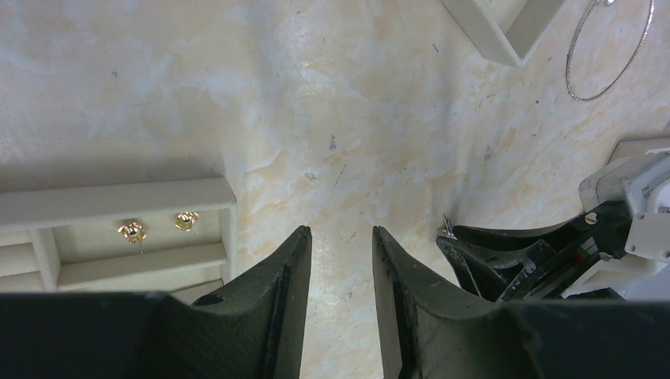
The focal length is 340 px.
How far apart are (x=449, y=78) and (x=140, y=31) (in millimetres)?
186

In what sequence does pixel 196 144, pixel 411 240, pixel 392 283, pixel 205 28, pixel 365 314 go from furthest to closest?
pixel 365 314 → pixel 411 240 → pixel 196 144 → pixel 205 28 → pixel 392 283

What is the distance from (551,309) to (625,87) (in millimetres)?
436

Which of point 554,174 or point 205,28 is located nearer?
point 205,28

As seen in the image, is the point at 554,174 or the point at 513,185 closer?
the point at 513,185

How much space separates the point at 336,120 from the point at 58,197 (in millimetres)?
146

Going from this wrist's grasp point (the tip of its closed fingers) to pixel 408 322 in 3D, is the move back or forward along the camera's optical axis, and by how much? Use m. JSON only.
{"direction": "back", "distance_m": 0.082}

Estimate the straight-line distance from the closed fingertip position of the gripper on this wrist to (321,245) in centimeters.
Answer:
10.8

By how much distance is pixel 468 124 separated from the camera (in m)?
0.267

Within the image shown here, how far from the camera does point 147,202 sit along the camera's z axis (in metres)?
0.161

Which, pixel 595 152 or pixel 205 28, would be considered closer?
pixel 205 28

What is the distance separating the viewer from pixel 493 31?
0.201 meters

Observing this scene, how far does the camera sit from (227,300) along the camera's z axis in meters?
0.070

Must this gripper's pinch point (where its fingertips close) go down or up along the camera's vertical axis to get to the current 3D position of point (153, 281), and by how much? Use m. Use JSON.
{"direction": "down", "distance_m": 0.035}

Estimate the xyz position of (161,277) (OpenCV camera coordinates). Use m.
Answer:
(-0.107, 0.053, 0.202)

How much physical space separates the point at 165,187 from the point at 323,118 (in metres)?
0.095

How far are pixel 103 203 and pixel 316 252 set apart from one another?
14.2 centimetres

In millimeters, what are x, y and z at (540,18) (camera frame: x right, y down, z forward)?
(131, -112, 221)

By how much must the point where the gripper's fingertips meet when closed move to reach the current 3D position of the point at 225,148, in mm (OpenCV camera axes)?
(-63, -42, 38)

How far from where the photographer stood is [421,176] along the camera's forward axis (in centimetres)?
26.9

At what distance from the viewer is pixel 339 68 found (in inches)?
7.72

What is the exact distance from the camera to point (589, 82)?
1.037 ft

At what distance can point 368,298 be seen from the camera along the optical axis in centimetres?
31.2

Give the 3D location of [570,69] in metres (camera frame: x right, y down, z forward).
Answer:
(0.201, -0.105, 0.295)

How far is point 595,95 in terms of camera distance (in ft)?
1.086

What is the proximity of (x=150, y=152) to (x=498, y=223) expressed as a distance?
1.068 feet

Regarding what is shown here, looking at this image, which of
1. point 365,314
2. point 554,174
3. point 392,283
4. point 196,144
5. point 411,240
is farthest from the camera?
point 554,174
